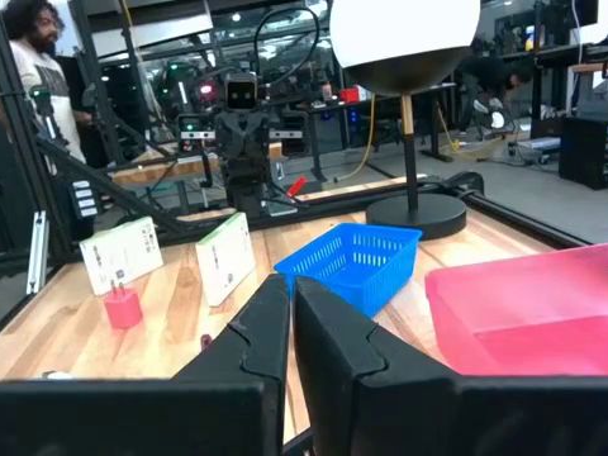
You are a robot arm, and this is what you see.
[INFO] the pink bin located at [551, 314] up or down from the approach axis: Down.
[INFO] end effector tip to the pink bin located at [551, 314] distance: 379 mm.
